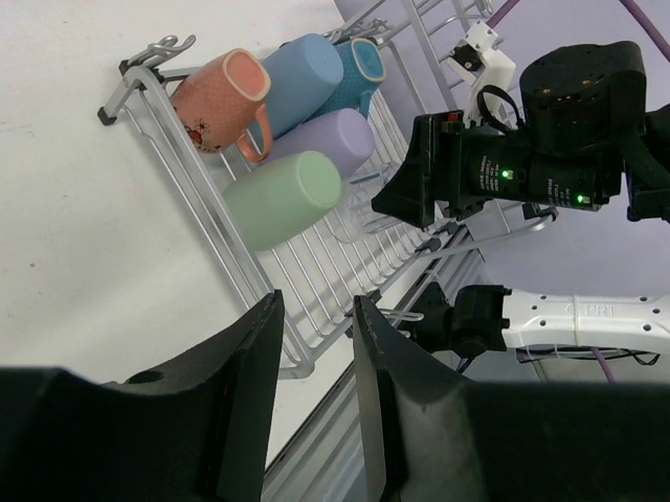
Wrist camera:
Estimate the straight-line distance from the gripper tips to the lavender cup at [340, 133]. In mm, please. About 267 millimetres
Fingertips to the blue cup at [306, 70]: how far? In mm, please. About 297 millimetres
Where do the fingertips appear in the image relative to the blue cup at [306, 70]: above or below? Below
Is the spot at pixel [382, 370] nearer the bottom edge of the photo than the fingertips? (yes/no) Yes
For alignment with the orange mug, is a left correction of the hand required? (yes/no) Yes
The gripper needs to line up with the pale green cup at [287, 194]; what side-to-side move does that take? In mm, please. 34 millimetres to the left
